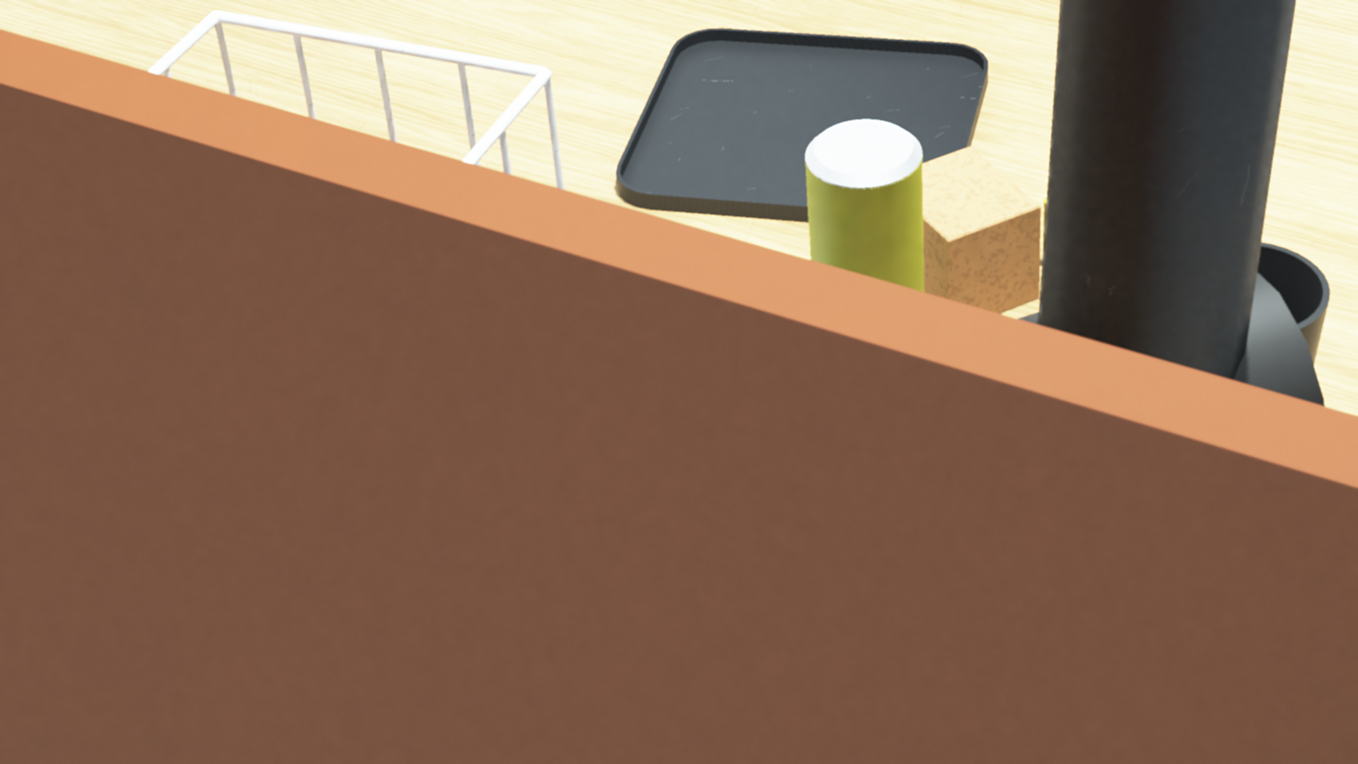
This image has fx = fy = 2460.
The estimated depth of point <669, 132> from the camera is 1381 millimetres.
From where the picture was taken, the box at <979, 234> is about 1197 millimetres away.
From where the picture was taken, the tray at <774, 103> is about 1397 millimetres away.
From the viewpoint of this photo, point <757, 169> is 1346 millimetres away.
